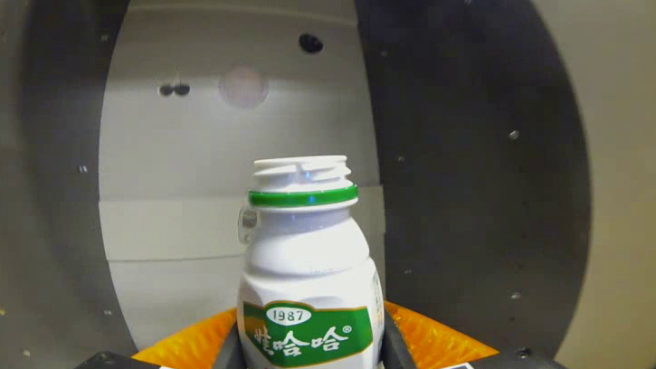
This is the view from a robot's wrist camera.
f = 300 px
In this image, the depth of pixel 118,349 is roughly 199 mm.
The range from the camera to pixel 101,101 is 247 mm.
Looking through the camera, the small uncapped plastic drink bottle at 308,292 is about 89 mm away.
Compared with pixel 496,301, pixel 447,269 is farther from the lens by 65 mm.
